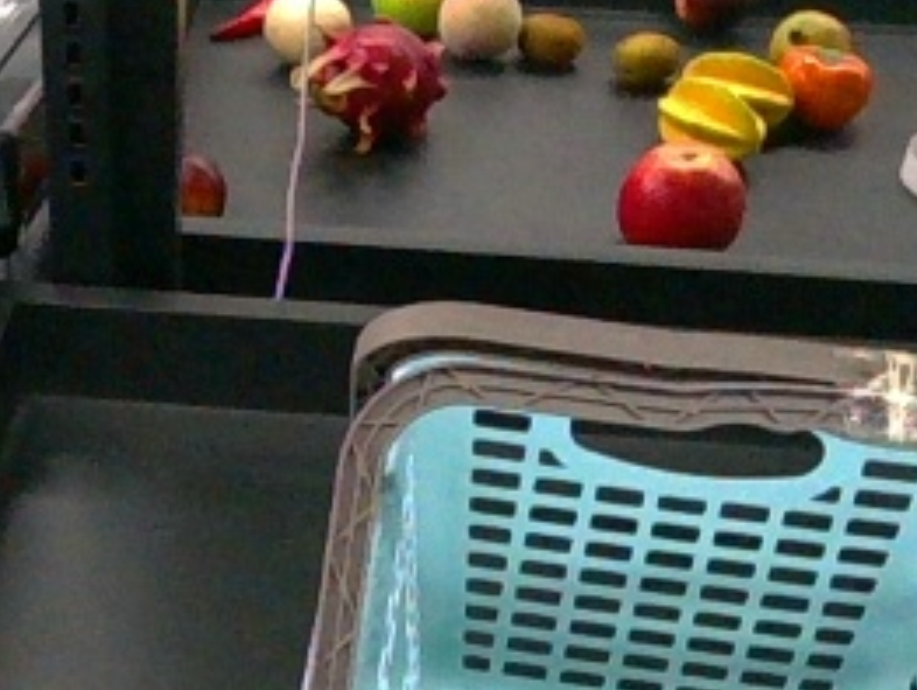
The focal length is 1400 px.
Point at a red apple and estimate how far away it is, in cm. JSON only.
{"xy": [680, 197], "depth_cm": 109.0}
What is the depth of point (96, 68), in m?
0.842
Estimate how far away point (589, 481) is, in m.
0.637
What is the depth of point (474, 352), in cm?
40.8
